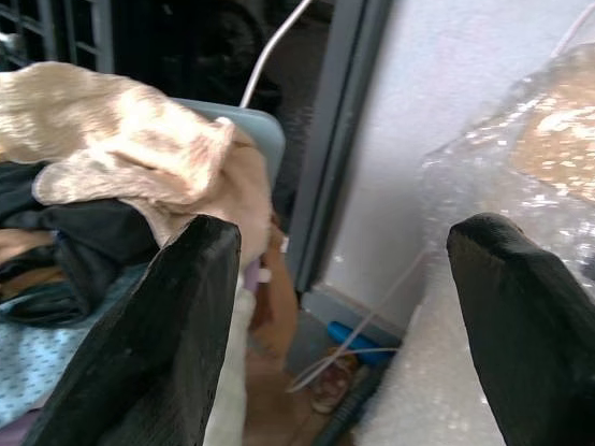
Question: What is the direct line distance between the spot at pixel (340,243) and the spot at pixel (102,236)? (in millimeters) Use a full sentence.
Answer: The spot at pixel (102,236) lies at a distance from the spot at pixel (340,243) of about 726 millimeters.

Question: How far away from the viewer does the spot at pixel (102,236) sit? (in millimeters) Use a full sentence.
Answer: From the lens, the spot at pixel (102,236) is about 322 millimeters away.

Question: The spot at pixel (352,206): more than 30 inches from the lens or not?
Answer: yes

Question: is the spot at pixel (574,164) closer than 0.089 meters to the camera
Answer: no

